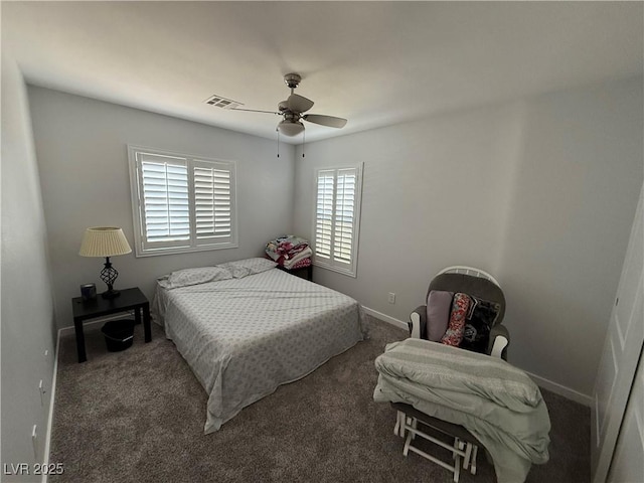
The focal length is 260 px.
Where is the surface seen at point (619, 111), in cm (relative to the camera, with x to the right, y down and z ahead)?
(209, -92, 183)

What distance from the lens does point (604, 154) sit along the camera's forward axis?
6.22ft

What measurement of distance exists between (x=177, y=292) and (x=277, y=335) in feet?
4.60

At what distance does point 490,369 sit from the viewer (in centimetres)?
150

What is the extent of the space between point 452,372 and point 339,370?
1.16 meters

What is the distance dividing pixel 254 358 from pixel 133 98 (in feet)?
8.92

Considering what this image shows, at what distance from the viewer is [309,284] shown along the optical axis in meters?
3.22

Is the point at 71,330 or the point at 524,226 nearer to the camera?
the point at 524,226

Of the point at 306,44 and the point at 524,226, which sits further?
the point at 524,226

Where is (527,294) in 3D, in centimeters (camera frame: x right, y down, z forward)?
(180, 46, 228)

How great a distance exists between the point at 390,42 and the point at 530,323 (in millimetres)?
2474

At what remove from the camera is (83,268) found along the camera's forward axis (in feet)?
8.98

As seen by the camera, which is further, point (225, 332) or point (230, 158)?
point (230, 158)

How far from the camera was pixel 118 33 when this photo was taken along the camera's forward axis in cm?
154

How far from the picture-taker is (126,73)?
205 cm

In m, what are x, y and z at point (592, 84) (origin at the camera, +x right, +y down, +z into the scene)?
(1.98, -1.15, 1.91)

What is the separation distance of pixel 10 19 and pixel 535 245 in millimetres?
3816

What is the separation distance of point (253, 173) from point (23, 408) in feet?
10.8

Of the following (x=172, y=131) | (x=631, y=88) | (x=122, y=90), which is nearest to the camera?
(x=631, y=88)

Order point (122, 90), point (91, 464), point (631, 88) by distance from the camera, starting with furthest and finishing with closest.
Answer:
point (122, 90), point (631, 88), point (91, 464)

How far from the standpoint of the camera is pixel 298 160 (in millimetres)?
4367

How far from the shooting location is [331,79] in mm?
2021

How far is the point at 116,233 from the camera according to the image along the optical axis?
8.21 ft
